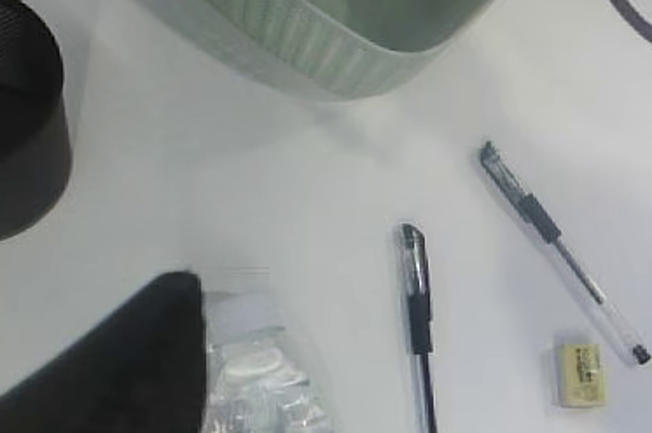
For the TCP to aim directly at the eraser located at (575,372), the required in-plane correction is 7.5 centimetres to the right and 22.4 centimetres down.
Ignoring sideways offset, the eraser located at (575,372) is ahead of the fingertips along the tool axis by 27.6 centimetres.
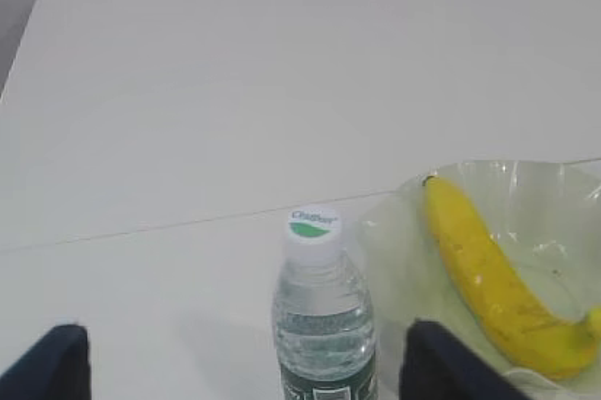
Ignoring sideways offset, the banana located at (492,281) is ahead of the fingertips along the tool axis by 33.9 centimetres.
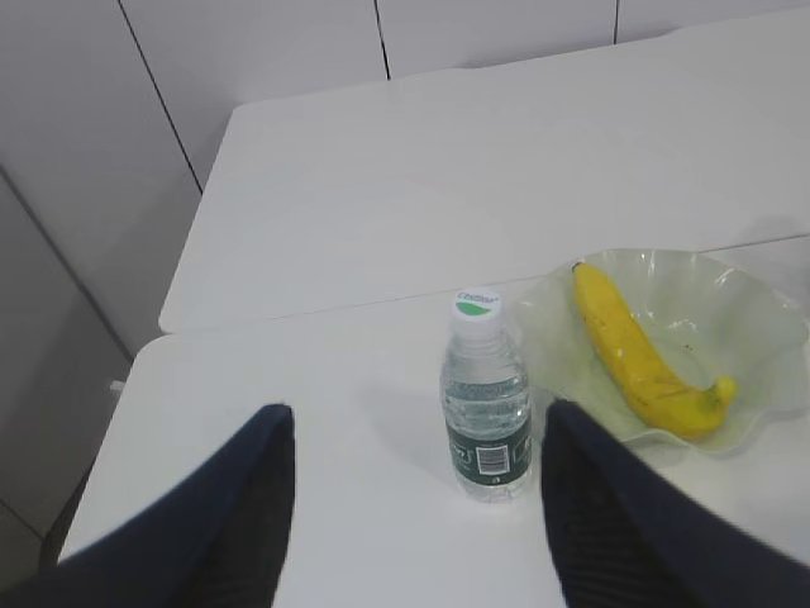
Ignoring sideways offset, the bottle located at (486,399) is ahead of the fingertips along the tool axis by 23.2 centimetres.
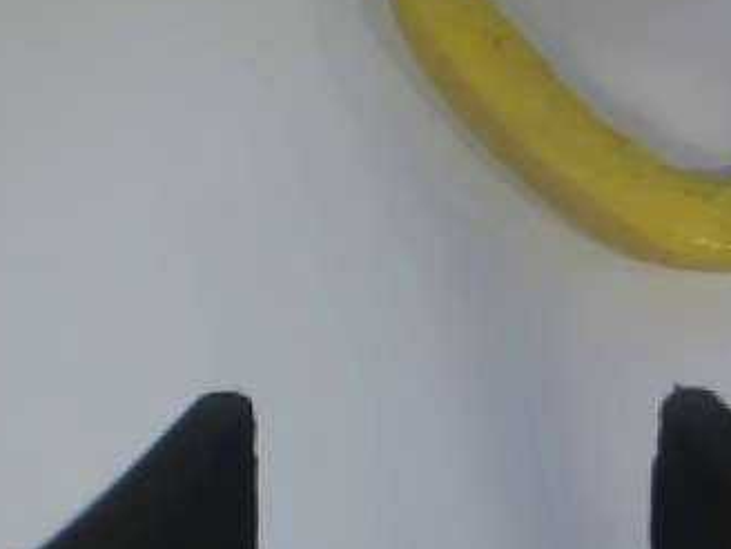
Ignoring sideways offset, the yellow banana located at (602,126) is ahead of the fingertips along the tool axis by 27.4 centimetres.
